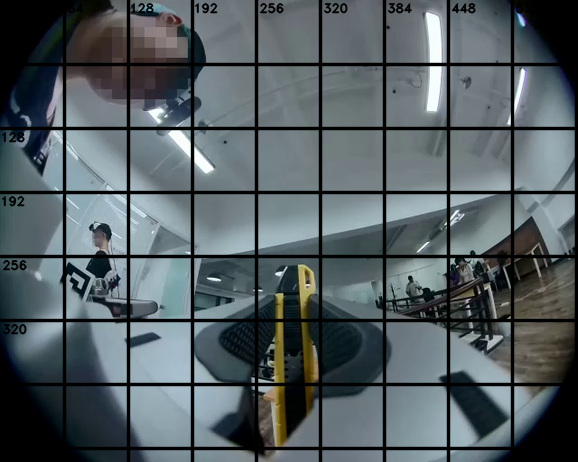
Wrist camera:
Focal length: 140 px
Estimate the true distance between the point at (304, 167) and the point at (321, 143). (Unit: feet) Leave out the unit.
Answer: 1.9
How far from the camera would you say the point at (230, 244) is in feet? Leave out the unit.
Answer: 8.2
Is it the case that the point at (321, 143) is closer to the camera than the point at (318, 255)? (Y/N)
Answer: Y
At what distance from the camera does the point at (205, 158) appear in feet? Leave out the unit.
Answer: 5.1
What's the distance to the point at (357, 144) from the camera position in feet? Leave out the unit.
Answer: 7.5
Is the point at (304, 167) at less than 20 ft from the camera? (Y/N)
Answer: Y
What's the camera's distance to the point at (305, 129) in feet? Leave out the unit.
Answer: 6.9
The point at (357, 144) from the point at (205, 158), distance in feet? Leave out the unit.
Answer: 8.7
